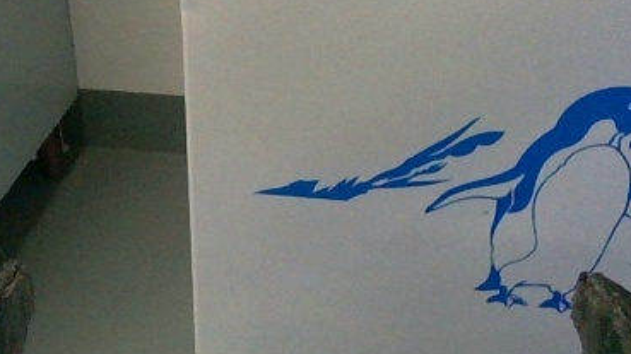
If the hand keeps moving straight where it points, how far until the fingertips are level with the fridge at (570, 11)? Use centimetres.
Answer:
18.4
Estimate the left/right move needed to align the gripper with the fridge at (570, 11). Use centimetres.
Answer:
right by 12.3
